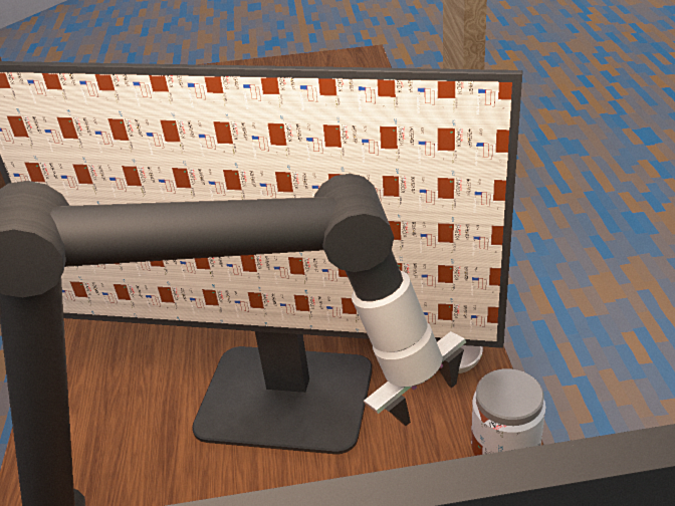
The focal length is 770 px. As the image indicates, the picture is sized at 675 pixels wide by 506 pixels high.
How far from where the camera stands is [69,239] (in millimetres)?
568

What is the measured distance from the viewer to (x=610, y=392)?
71.70 inches

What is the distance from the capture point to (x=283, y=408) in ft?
3.388

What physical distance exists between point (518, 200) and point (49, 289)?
206.8cm

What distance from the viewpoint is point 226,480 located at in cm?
96.2

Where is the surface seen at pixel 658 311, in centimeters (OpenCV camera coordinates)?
(85.7, 15.7, 202.3)

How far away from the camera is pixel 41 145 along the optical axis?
86.3 cm

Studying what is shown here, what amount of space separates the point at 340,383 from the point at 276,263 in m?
0.238

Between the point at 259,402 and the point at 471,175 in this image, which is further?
the point at 259,402

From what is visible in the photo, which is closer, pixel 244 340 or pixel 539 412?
pixel 539 412

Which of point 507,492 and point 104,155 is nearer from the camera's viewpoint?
point 507,492

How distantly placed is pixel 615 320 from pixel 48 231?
1.742m

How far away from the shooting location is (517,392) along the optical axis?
0.899 metres

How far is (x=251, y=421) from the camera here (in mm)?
1020

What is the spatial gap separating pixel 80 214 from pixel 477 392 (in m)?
0.519

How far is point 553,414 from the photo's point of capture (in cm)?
178.4

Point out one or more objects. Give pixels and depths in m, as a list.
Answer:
- monitor (273, 151): 0.810 m
- jar (507, 412): 0.877 m

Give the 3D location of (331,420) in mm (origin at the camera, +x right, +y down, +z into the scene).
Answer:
(-7, 218, 1009)
